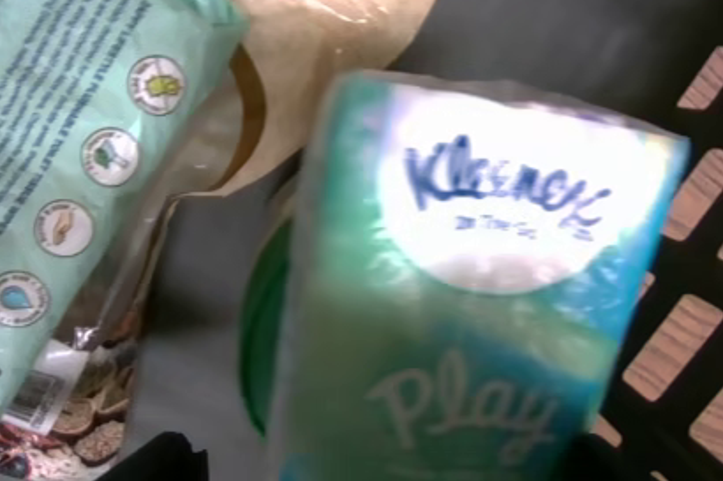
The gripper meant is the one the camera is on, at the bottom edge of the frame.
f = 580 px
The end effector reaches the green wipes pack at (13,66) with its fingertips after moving 7 centimeters to the left, 6 centimeters up and 6 centimeters forward.
